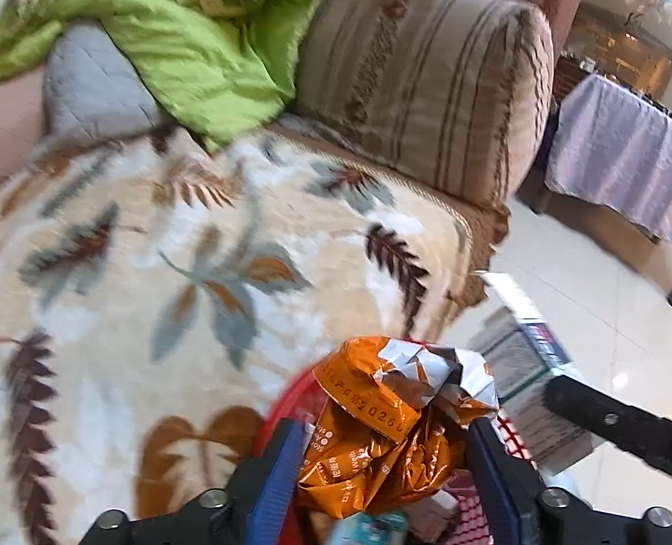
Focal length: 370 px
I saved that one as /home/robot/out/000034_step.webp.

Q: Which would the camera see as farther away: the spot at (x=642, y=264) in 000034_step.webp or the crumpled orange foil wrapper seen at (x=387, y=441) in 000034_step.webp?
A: The spot at (x=642, y=264) in 000034_step.webp is further away.
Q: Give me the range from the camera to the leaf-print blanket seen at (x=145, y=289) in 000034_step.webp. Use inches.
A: 11.5 inches.
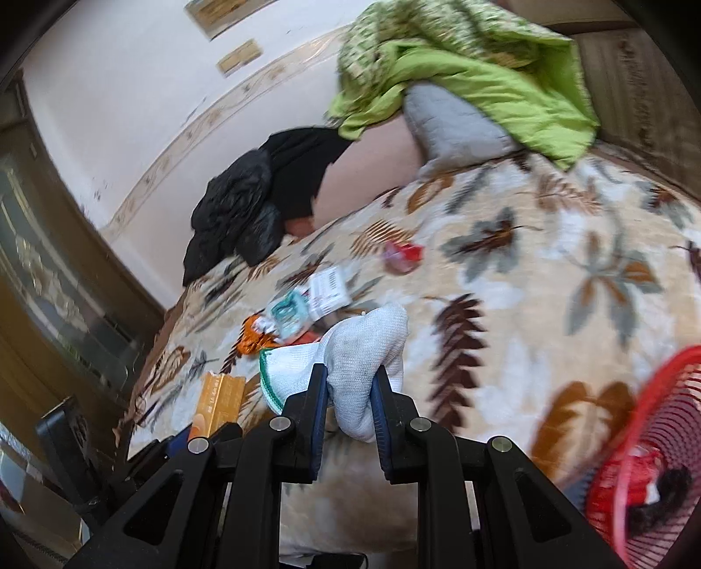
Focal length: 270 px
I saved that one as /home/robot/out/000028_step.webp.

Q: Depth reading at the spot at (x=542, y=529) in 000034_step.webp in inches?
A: Roughly 2.2 inches.
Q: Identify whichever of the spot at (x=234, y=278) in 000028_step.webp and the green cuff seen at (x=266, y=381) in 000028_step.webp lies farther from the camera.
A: The spot at (x=234, y=278) in 000028_step.webp is further.
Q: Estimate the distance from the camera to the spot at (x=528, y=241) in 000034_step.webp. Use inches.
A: Approximately 53.4 inches.
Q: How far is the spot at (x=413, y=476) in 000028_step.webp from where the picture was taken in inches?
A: Approximately 2.5 inches.
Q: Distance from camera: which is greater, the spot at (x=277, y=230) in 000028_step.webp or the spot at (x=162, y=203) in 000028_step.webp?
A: I'd go with the spot at (x=162, y=203) in 000028_step.webp.
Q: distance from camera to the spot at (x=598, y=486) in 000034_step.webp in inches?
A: Roughly 23.0 inches from the viewpoint.
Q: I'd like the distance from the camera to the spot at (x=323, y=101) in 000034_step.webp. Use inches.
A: Maybe 24.9 inches.
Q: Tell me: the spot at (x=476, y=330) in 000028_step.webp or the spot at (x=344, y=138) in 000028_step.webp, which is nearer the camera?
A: It's the spot at (x=476, y=330) in 000028_step.webp.
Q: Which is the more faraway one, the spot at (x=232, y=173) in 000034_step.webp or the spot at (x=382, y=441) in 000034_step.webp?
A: The spot at (x=232, y=173) in 000034_step.webp is deeper.
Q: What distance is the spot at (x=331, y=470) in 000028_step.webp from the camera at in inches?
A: Looks like 8.6 inches.
